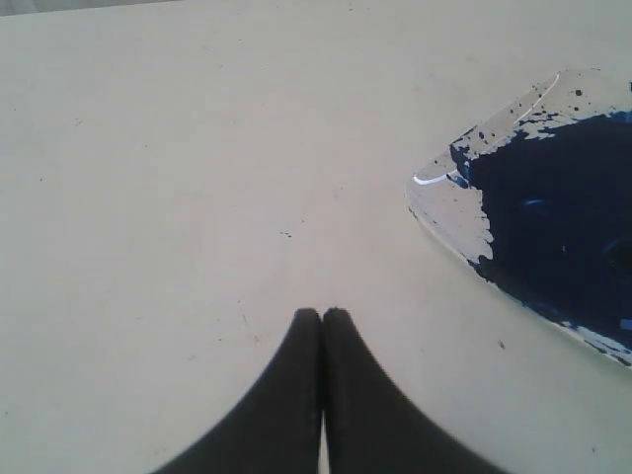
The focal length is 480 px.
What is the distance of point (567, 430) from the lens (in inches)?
8.72

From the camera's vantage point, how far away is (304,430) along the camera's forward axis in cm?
6.9

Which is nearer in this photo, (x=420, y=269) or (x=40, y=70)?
(x=420, y=269)

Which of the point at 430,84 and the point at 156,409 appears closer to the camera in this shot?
the point at 156,409

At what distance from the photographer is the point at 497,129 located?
1.182 feet

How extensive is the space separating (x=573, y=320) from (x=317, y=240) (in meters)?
0.149

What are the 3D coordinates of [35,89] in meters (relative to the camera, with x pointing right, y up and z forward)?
(-0.282, 0.128, 0.495)

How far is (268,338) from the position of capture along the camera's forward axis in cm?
26.5

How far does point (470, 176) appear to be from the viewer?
333 mm

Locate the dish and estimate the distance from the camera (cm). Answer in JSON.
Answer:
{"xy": [439, 202], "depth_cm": 30.9}

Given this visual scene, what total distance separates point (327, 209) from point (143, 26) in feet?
1.307

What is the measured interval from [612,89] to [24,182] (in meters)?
0.460

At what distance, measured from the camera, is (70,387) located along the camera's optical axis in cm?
25.5

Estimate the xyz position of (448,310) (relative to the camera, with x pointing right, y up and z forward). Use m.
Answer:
(0.073, -0.052, 0.268)

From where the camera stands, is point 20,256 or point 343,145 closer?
point 20,256

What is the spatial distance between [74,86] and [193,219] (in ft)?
0.851

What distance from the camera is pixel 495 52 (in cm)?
47.0

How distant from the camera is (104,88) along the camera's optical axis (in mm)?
485
